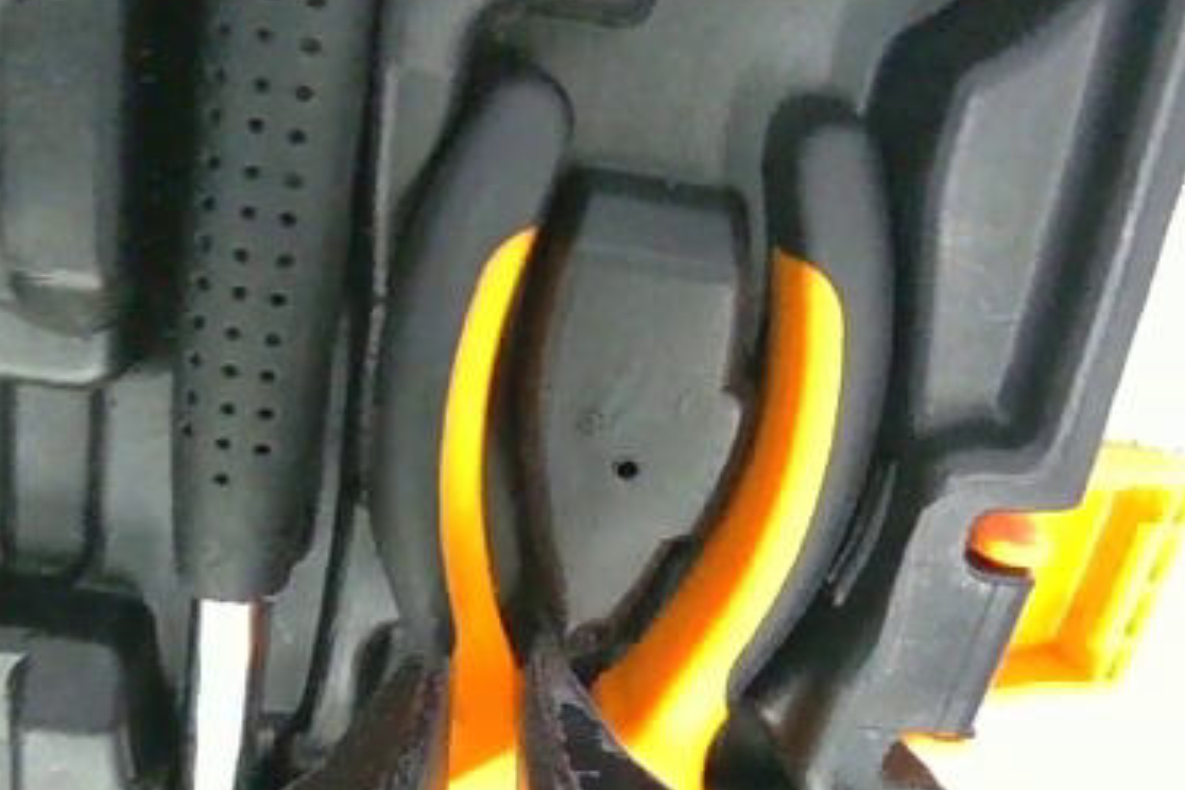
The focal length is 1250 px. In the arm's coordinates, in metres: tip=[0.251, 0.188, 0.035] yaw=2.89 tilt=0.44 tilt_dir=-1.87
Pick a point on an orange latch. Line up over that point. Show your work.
Orange latch: at (1094, 581)
Going straight down, the gripper lands at: (479, 676)
Offset right in the image: about 0.087 m
Offset up in the image: about 0.000 m
Image right, in the arm's axes = (cos(yaw), sin(yaw)) = (cos(2.89), sin(2.89)) = (-0.969, 0.249)
Image up, in the arm's axes = (-sin(yaw), cos(yaw)) = (-0.249, -0.969)
Move = offset right * image right + offset up * image up = 0.087 * (-0.969, 0.249) + 0.000 * (-0.249, -0.969) = (-0.084, 0.022) m
New position = tip + move = (0.251, 0.188) + (-0.084, 0.022) = (0.167, 0.210) m
Length of the move = sqrt((-0.084)^2 + 0.022^2) = 0.087 m
Already lined up (within 0.02 m)? 0.087 >= 0.02, so no
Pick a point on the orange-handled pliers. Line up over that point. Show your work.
Orange-handled pliers: at (778, 485)
Going straight down, the gripper lands at: (479, 676)
Offset right in the image: about 0.032 m
Offset up in the image: about 0.029 m
Image right, in the arm's axes = (cos(yaw), sin(yaw)) = (cos(2.89), sin(2.89)) = (-0.969, 0.249)
Image up, in the arm's axes = (-sin(yaw), cos(yaw)) = (-0.249, -0.969)
Move = offset right * image right + offset up * image up = 0.032 * (-0.969, 0.249) + 0.029 * (-0.249, -0.969) = (-0.038, -0.020) m
New position = tip + move = (0.251, 0.188) + (-0.038, -0.020) = (0.213, 0.168) m
Length of the move = sqrt((-0.038)^2 + (-0.020)^2) = 0.043 m
Already lined up (within 0.02 m)? 0.043 >= 0.02, so no
